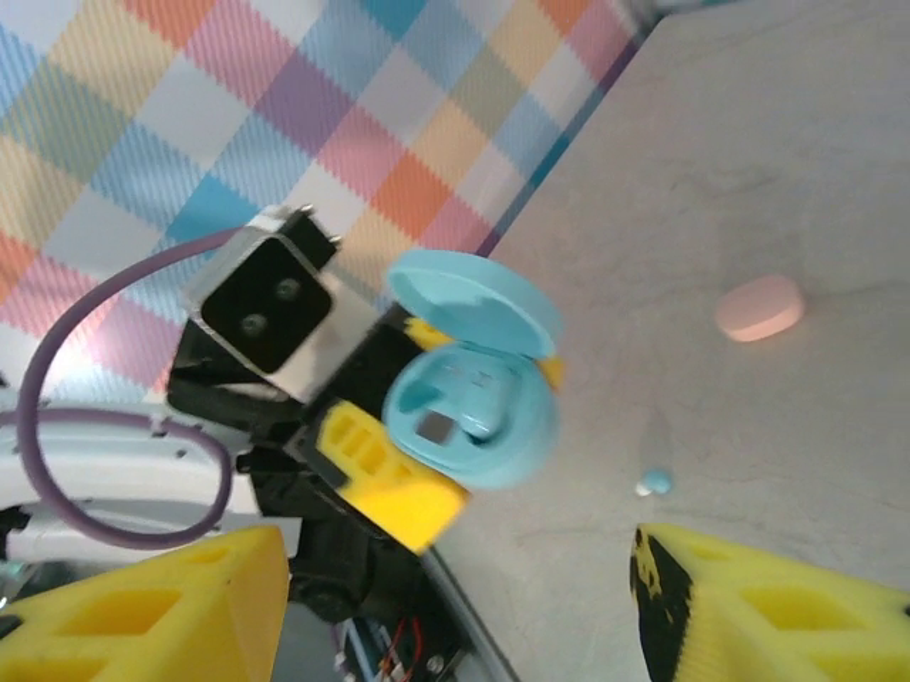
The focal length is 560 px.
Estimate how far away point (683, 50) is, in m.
0.688
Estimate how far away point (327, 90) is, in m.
0.664
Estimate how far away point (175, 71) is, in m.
0.594
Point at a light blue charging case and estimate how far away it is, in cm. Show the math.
Location: (469, 408)
Edges: (467, 488), (477, 256)
Size in pixels = sqrt((477 - 467)^2 + (488 - 256)^2) = 232 px
True size ≈ 6.1 cm
Depth = focal length * true size / size in pixels = 560 * 6.1 / 232 = 14.7 cm
